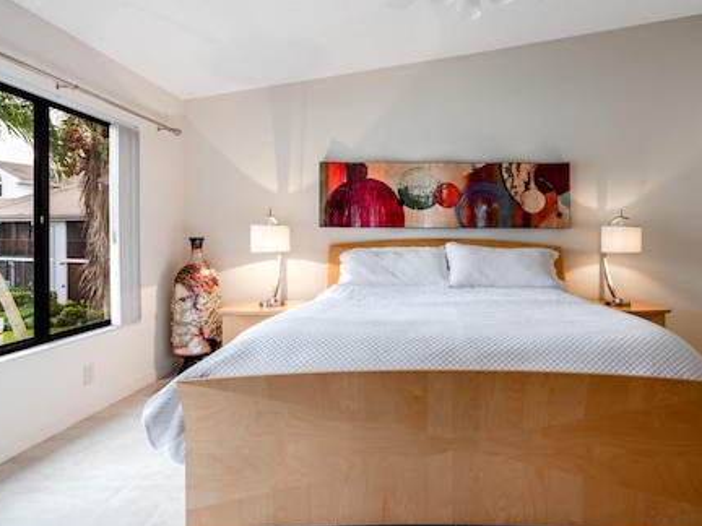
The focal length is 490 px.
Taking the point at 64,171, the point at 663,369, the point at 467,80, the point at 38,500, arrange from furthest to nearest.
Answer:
the point at 467,80 > the point at 64,171 > the point at 38,500 > the point at 663,369

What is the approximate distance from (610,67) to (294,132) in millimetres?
2662

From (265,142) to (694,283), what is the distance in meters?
3.74

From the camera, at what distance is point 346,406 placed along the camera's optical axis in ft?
5.75

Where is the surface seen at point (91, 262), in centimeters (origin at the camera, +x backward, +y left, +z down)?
(-348, 167, -1)

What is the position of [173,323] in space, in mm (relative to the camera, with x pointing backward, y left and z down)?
(-3964, 1316, 454)

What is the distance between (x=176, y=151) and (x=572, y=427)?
3666 mm

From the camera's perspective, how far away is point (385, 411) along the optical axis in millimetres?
1735

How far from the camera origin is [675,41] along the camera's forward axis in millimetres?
3629

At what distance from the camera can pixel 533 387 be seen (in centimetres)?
162

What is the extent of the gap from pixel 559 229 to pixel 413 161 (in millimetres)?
1330

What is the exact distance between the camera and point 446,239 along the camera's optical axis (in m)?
3.96

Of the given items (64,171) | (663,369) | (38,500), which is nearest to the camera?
(663,369)

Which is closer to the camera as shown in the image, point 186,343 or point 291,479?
point 291,479

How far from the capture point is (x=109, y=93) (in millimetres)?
3418

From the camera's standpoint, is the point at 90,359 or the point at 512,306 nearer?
the point at 512,306

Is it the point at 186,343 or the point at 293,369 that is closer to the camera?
the point at 293,369

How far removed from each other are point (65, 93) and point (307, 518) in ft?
8.90

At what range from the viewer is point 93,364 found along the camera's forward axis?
334 centimetres

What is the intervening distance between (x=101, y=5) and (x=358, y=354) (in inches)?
92.5

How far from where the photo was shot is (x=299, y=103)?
4.10 m

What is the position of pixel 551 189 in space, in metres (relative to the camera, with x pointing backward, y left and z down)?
(-3.78, -1.64, -0.60)

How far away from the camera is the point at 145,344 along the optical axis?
388 centimetres
